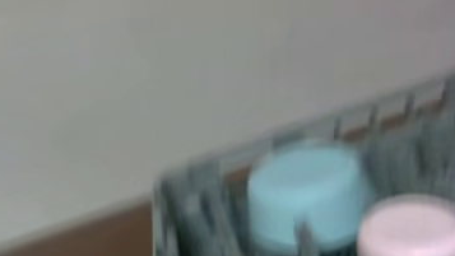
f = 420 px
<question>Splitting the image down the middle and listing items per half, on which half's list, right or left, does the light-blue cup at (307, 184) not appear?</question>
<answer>left</answer>
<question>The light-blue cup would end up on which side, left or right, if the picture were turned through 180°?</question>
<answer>left</answer>
